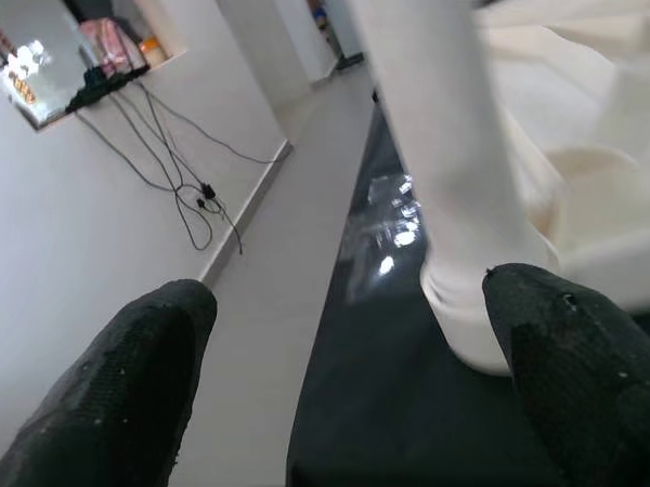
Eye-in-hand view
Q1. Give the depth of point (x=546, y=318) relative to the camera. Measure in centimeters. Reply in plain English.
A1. Point (x=546, y=318) has a depth from the camera of 7.4 centimeters.

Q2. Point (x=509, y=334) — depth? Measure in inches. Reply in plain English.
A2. Point (x=509, y=334) has a depth from the camera of 3.3 inches.

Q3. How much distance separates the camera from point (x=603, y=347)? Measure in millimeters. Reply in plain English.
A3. The z-distance from the camera to point (x=603, y=347) is 66 millimeters.

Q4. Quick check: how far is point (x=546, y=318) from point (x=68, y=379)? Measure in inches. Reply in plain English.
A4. Taking depth into account, point (x=546, y=318) and point (x=68, y=379) are 3.0 inches apart.

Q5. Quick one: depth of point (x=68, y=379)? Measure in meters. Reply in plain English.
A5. The distance from the camera to point (x=68, y=379) is 0.065 meters.

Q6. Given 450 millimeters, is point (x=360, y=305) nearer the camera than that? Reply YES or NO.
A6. YES

